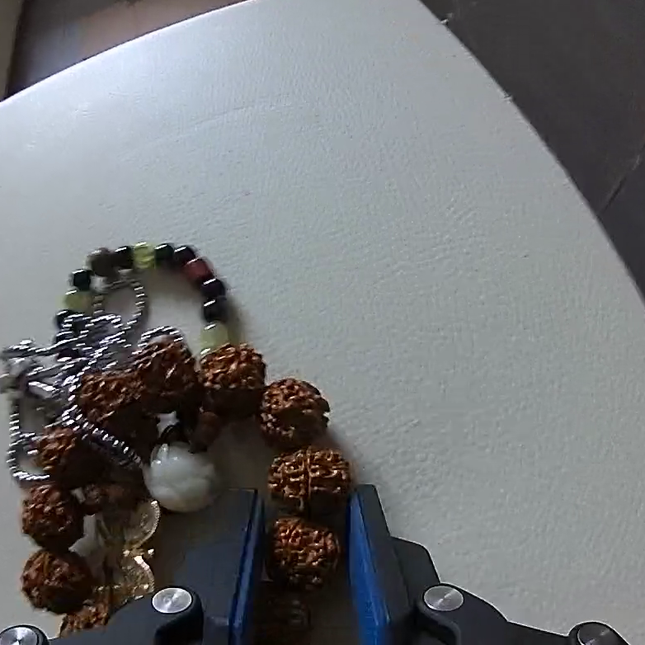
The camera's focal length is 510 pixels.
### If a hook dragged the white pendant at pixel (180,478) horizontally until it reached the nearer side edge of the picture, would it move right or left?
left

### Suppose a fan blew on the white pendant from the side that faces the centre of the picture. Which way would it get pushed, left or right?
left

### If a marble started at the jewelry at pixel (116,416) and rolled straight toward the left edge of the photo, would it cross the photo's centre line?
no

